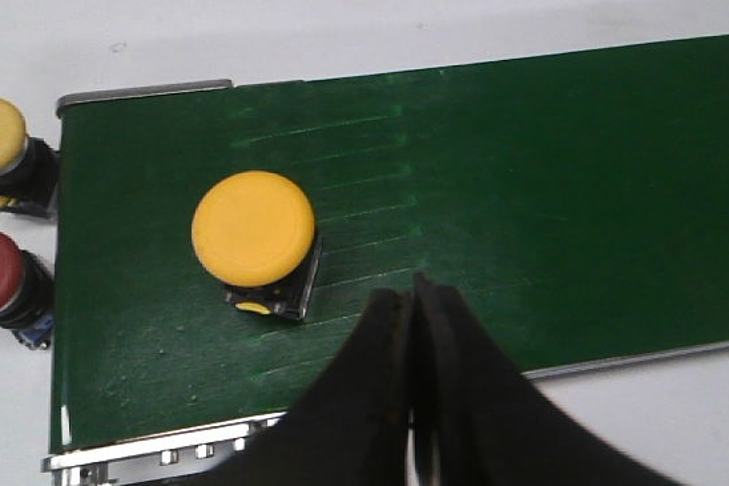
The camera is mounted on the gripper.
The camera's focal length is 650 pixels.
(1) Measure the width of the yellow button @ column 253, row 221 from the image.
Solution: around 4.4 cm
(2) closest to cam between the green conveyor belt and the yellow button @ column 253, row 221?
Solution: the yellow button
